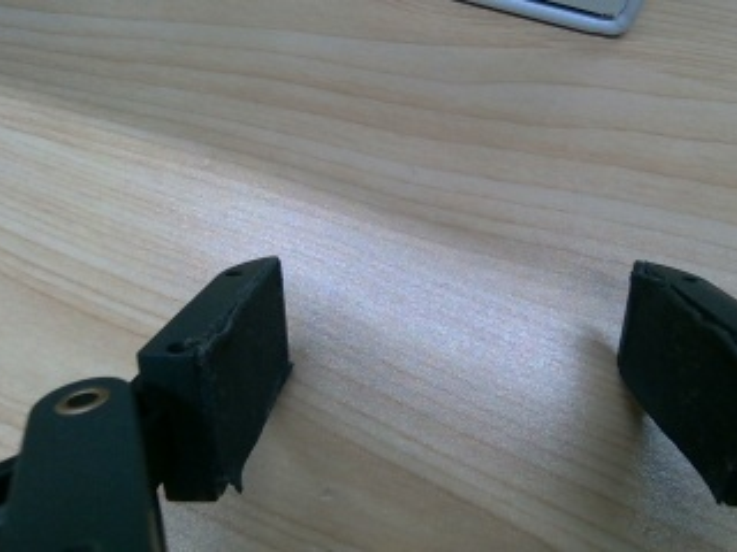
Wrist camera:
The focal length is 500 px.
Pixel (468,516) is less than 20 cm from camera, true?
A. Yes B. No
A
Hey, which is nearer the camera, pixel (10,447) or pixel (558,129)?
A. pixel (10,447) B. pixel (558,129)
A
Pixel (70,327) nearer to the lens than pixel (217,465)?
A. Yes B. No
B
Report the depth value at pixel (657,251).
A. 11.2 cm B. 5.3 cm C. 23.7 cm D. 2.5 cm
A
